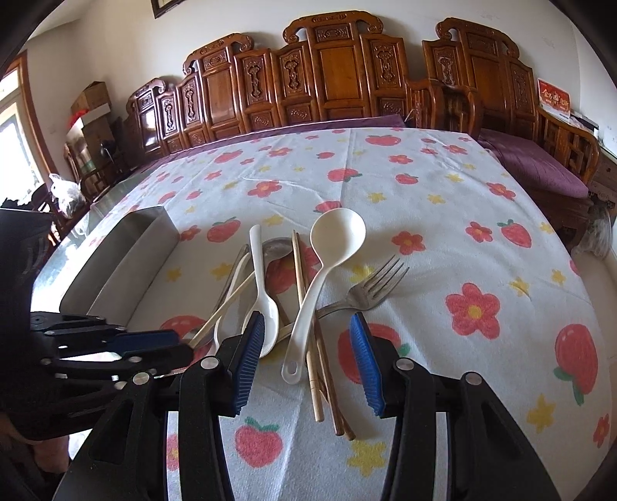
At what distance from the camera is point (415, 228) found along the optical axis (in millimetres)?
242

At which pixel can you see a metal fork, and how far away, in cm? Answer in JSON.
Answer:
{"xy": [370, 289], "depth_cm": 19.8}

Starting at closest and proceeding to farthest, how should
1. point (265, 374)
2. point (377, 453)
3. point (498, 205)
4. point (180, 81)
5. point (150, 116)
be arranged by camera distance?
1. point (377, 453)
2. point (265, 374)
3. point (498, 205)
4. point (180, 81)
5. point (150, 116)

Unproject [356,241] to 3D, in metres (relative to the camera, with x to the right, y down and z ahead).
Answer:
(0.047, -0.018, 0.220)

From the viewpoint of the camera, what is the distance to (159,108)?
120.1 centimetres

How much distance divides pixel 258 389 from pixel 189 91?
5.532 feet

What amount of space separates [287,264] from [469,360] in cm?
18.6

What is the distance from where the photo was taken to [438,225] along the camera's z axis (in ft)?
0.78

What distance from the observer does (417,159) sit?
14.24 inches

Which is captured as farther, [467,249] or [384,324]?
[467,249]

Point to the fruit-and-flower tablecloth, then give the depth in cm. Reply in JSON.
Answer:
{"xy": [463, 231], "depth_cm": 22.5}

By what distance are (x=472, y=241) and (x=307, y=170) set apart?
0.930 ft

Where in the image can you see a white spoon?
[266,308]

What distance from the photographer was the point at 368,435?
0.385 ft

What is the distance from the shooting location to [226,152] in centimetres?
58.7

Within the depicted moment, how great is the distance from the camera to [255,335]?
0.332ft

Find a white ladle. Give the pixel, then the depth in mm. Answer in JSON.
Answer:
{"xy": [338, 235], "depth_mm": 234}

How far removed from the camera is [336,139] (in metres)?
0.49

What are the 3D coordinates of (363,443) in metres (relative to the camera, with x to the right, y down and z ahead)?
(0.036, 0.116, 0.114)

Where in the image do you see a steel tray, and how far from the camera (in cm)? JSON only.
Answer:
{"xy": [127, 262], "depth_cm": 21.9}

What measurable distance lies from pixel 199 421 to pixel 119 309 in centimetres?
24.2

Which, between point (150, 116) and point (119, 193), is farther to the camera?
point (150, 116)
